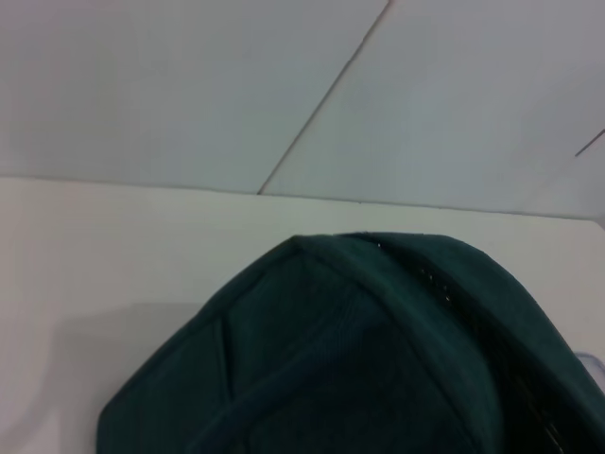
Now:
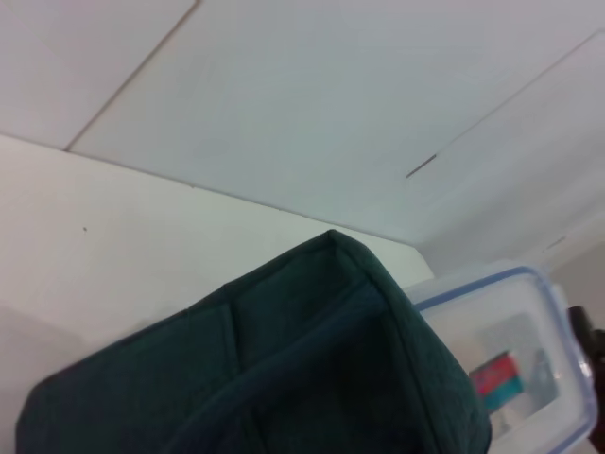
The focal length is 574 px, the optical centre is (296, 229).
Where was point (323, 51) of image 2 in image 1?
[469, 68]
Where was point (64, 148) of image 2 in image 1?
[258, 192]
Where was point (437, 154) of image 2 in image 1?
[601, 130]
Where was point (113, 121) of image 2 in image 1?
[293, 164]
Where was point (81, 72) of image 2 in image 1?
[266, 133]
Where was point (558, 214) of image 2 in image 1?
out of view
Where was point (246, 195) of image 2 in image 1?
[409, 201]
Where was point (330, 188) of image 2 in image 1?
[490, 181]
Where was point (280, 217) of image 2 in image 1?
[443, 215]
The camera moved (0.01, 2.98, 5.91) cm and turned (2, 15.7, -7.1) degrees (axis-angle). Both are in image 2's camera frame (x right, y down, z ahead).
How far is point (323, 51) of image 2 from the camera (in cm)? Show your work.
Same point in image 1: (469, 68)
Lens distortion: small
Without the rotation = (469, 68) rotated by (-2, -15.7, 7.1) degrees = (322, 108)
Shift in y = 108 − 51 = 57 px
Pixels from centre = 108 − 229 = -121 px
Depth = (focal length × move down − pixels from centre × move ahead) ÷ shift = (574 × 2.98 − (-121) × 5.91) ÷ 57 = (1710.52 − (-715.11)) ÷ 57 = 2425.63 ÷ 57 = 42.6 cm
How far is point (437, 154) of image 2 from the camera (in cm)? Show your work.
Same point in image 1: (601, 130)
Lens distortion: small
Without the rotation = (601, 130) rotated by (-2, -15.7, 7.1) degrees = (428, 185)
Shift in y = 185 − 154 = 31 px
Pixels from centre = 185 − 229 = -44 px
Depth = (focal length × move down − pixels from centre × move ahead) ÷ shift = (574 × 2.98 − (-44) × 5.91) ÷ 31 = (1710.52 − (-260.04)) ÷ 31 = 1970.56 ÷ 31 = 63.6 cm
